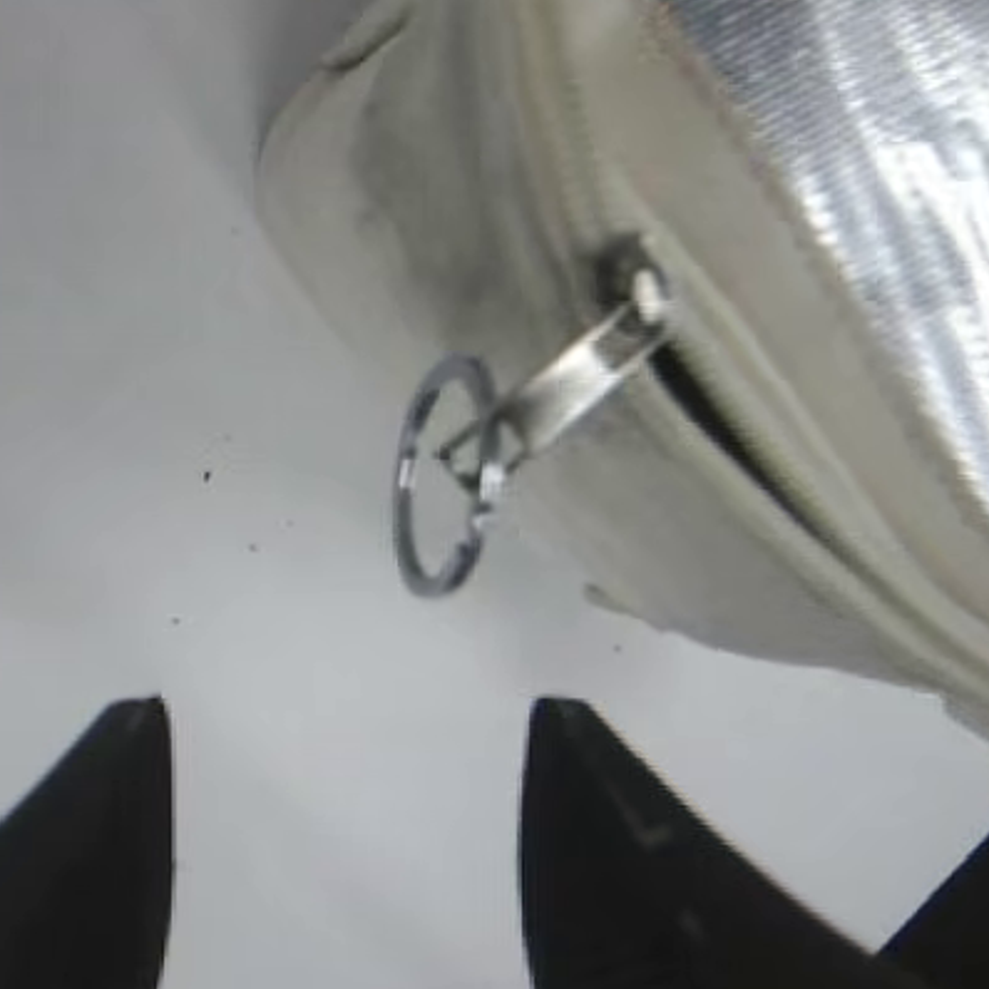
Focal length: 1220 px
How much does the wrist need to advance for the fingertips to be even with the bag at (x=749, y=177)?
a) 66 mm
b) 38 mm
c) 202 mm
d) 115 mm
b
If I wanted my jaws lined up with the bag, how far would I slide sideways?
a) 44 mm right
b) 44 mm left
a
